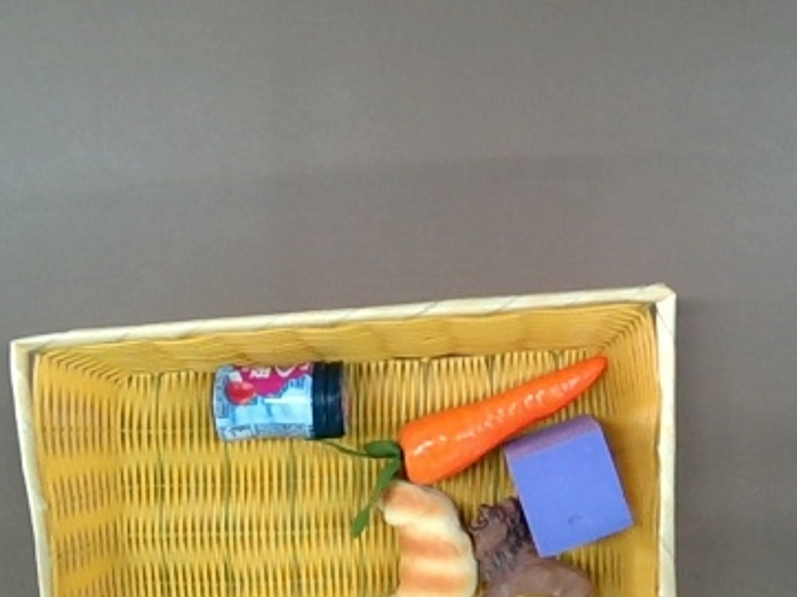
grip width for the purple block: 57 mm.
the small can measured width: 41 mm.
est. length of the small can: 79 mm.
estimated depth of the yellow basket: 571 mm.
estimated depth of the carrot @ [441, 443]: 527 mm.
